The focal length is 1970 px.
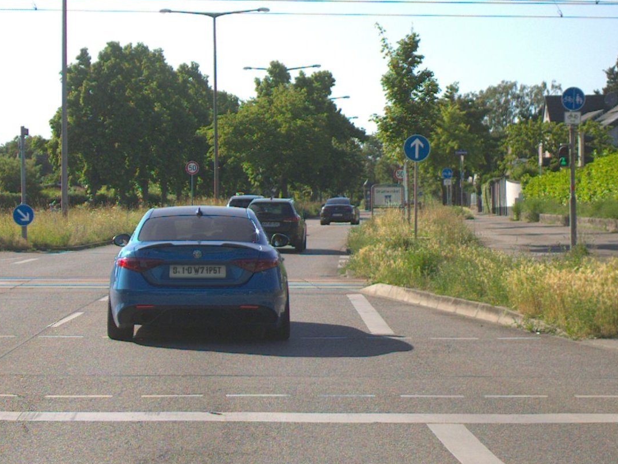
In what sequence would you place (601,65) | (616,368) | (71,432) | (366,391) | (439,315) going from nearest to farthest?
(71,432)
(366,391)
(616,368)
(439,315)
(601,65)

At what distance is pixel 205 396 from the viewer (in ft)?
48.0

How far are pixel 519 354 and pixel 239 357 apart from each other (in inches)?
112

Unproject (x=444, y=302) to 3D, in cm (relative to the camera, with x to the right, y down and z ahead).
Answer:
(189, 97, 2762)

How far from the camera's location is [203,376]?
53.0 feet

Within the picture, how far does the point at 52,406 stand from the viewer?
14074mm

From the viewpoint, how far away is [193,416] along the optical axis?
13.4 metres

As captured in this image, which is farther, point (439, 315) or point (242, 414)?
point (439, 315)

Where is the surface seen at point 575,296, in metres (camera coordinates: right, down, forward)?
(3.07, 0.74, 22.88)

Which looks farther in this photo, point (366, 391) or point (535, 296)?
point (535, 296)

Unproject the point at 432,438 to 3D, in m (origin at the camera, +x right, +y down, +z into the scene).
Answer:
(0.78, 1.30, 12.51)

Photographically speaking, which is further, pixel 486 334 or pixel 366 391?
pixel 486 334

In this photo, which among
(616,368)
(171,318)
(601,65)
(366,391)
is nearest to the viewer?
(366,391)

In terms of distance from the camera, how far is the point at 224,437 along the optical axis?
1229cm

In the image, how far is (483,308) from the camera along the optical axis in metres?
25.7

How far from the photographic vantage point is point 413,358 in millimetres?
18190

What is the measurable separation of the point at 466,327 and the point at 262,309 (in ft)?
13.7

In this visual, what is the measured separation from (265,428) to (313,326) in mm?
9335

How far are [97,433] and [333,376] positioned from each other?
4116 mm

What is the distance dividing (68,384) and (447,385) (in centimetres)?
301

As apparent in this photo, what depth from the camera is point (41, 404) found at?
46.1 feet

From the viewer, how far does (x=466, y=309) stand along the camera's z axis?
85.7 ft

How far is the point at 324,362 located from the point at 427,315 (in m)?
7.27
